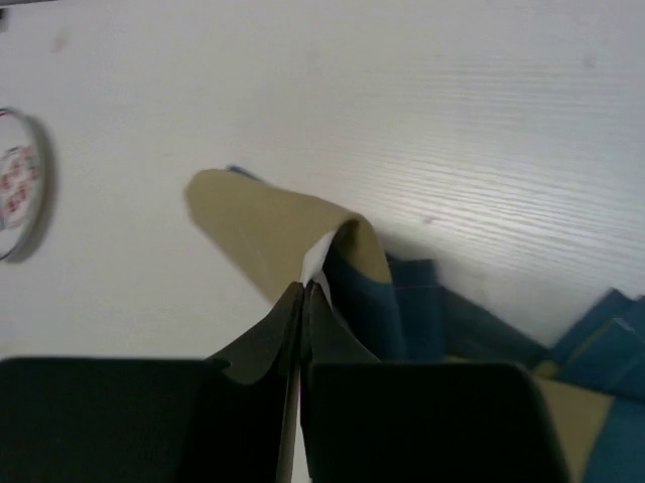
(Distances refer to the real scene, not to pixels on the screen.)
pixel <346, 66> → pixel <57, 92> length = 38 centimeters
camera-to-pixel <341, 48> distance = 29 centimeters
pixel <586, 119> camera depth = 22 centimeters
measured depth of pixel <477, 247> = 24 centimeters
